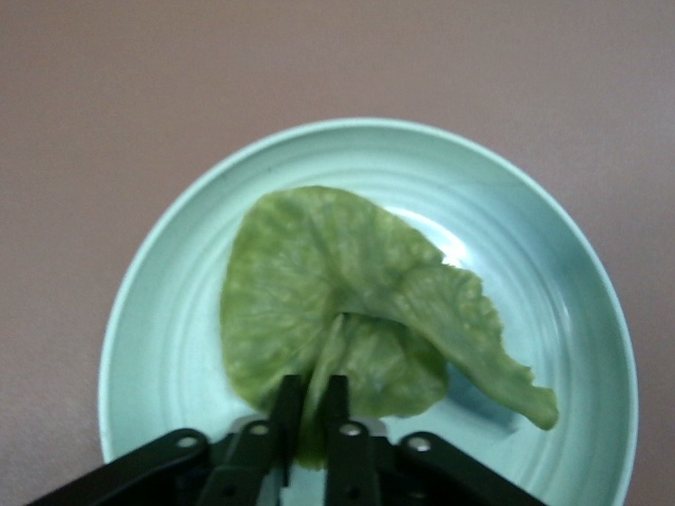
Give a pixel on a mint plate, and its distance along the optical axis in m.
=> (159,274), 0.156m
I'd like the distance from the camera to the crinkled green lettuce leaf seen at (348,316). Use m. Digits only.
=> 0.164
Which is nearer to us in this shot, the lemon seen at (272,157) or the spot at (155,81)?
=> Not in view.
